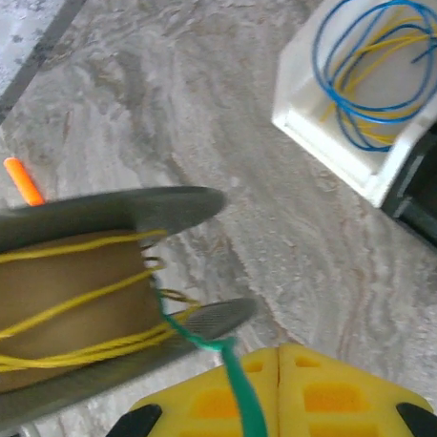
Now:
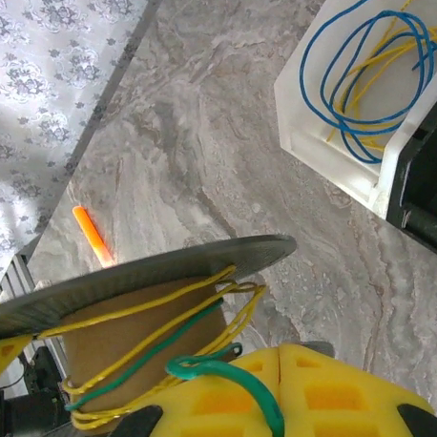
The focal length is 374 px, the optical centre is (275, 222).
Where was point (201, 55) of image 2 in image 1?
[179, 7]
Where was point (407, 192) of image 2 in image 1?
[411, 184]
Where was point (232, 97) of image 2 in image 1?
[213, 60]
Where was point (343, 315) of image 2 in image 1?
[322, 297]
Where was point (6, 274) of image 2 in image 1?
out of view
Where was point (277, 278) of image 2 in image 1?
[253, 256]
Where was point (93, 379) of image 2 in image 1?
moved
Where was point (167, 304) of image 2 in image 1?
moved
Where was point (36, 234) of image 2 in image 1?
out of view
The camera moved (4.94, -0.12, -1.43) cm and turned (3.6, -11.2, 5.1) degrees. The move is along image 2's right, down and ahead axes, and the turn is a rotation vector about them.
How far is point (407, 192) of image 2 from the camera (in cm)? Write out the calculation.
Match in image 1: (411, 184)
Lens distortion: small
Without the rotation = (411, 184) rotated by (-3.6, 11.2, -5.1) degrees = (497, 189)
Shift in x = 497 − 407 = 90 px
Pixels from centre = 497 − 275 = 222 px
Depth = (focal length × move right − pixels from centre × move ahead) ÷ shift = (374 × 4.94 − 222 × (-1.43)) ÷ 90 = (1847.56 − (-317.46)) ÷ 90 = 2165.02 ÷ 90 = 24.1 cm
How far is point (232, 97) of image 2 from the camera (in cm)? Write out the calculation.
Match in image 1: (213, 60)
Lens distortion: small
Without the rotation = (213, 60) rotated by (-3.6, 11.2, -5.1) degrees = (275, 92)
Shift in x = 275 − 232 = 43 px
Pixels from centre = 275 − 275 = 0 px
Depth = (focal length × move right − pixels from centre × move ahead) ÷ shift = (374 × 4.94 − 0 × (-1.43)) ÷ 43 = (1847.56 − 0) ÷ 43 = 1847.56 ÷ 43 = 43.0 cm
